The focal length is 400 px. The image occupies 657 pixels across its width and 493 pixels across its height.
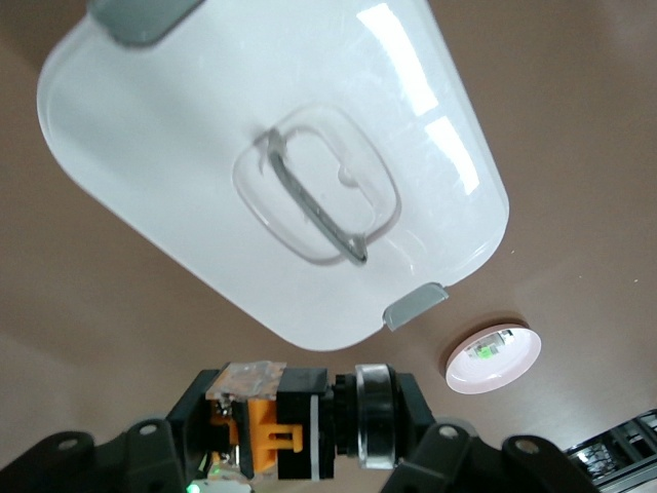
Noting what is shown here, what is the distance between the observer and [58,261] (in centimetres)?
44.3

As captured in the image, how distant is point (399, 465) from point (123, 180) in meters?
0.240

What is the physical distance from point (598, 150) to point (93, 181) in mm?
564

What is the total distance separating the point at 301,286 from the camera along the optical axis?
33.8cm

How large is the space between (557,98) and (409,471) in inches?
19.25

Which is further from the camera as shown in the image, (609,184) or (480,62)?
(609,184)

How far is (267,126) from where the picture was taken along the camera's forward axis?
0.251m

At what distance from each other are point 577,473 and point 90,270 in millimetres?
498

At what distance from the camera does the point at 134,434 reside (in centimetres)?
10.9

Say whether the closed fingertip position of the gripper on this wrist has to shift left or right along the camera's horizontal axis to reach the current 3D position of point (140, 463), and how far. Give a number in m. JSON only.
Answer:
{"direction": "left", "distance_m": 0.035}

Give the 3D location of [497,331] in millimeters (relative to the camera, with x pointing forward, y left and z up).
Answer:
(668, -279, -136)

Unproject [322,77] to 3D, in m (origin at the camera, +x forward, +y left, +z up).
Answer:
(0.240, 0.005, 0.105)

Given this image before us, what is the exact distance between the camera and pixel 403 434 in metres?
0.134

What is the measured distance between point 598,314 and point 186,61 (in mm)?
805

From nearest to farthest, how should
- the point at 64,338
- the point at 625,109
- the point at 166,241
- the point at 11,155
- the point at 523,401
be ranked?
the point at 166,241 < the point at 11,155 < the point at 625,109 < the point at 64,338 < the point at 523,401

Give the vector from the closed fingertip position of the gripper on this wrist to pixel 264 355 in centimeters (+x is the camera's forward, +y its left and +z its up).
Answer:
(44.5, 9.3, -9.9)

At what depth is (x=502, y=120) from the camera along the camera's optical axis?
1.487 ft

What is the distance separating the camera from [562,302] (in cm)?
68.5

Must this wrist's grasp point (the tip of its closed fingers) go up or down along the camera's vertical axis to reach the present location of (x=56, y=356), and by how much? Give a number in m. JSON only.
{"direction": "down", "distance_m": 0.079}

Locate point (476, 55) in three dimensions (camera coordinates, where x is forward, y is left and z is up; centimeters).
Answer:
(40.3, -14.8, 19.9)

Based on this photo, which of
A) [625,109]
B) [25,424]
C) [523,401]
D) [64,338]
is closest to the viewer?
[625,109]

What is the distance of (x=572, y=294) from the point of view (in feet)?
2.221

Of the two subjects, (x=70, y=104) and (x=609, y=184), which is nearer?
(x=70, y=104)

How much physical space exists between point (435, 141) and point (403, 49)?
0.067 metres

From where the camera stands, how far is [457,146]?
287 millimetres

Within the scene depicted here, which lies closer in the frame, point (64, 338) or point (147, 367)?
point (64, 338)

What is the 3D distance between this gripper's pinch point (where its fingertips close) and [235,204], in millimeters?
160
